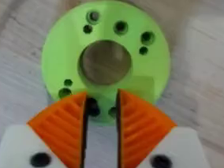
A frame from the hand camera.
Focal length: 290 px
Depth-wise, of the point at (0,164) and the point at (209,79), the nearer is the point at (0,164).
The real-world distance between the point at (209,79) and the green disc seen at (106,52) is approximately 8.1 cm.
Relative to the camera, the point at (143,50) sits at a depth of 20.0 cm.
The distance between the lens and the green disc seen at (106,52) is 21.2 cm.
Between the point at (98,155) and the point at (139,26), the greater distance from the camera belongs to the point at (98,155).
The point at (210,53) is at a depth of 21.8 cm.
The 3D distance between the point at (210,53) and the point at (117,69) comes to 6.9 cm.
